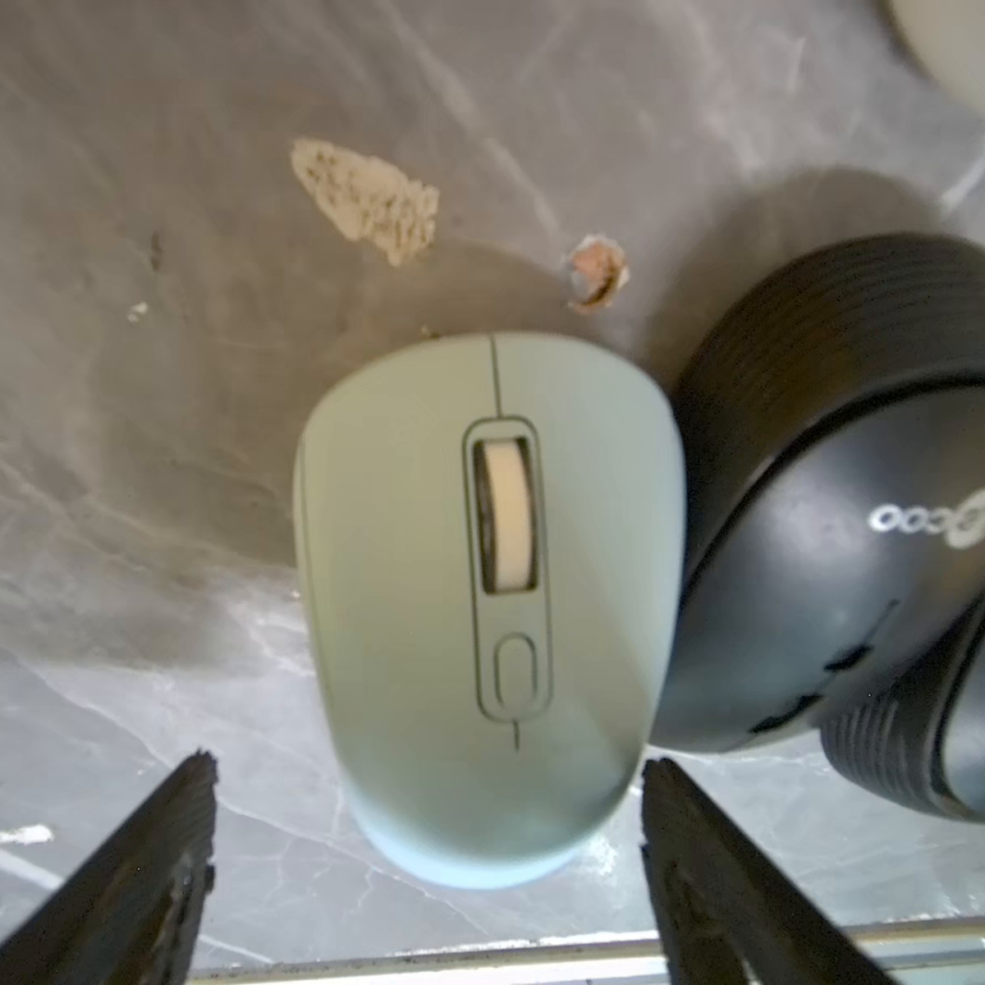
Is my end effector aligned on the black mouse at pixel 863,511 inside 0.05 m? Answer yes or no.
No.
